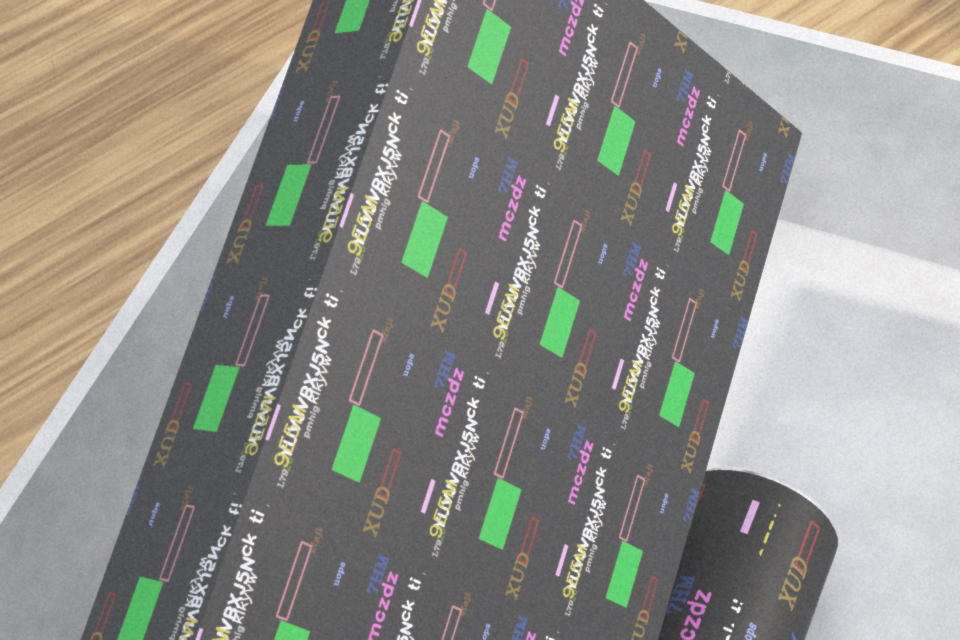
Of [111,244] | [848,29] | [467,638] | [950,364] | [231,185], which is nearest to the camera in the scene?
[467,638]

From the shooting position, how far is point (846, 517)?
778mm

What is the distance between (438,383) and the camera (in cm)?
56.7

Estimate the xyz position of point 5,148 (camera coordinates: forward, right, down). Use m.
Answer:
(0.937, -0.239, -0.086)

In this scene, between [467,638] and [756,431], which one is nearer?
[467,638]

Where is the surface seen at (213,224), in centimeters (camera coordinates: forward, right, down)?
(75.3, -10.8, -3.9)

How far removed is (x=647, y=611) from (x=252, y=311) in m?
0.186

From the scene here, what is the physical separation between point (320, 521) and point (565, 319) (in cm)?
11.7

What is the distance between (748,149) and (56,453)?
0.276 m

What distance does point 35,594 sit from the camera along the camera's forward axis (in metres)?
0.701

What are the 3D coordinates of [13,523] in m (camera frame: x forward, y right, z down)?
(0.669, -0.168, 0.073)

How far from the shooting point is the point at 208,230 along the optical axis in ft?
2.460

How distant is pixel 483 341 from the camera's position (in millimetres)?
580

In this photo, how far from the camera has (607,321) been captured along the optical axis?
2.034ft

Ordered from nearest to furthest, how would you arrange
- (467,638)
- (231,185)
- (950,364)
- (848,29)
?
(467,638)
(231,185)
(950,364)
(848,29)

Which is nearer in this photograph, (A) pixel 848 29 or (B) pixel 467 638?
(B) pixel 467 638

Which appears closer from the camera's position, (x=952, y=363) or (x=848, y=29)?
(x=952, y=363)

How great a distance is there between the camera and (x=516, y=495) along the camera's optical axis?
593 mm

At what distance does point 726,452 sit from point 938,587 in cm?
10.5

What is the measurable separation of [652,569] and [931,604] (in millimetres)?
168

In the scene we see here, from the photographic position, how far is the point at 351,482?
0.544 meters

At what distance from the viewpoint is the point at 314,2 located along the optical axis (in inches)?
23.31

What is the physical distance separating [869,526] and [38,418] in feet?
1.209
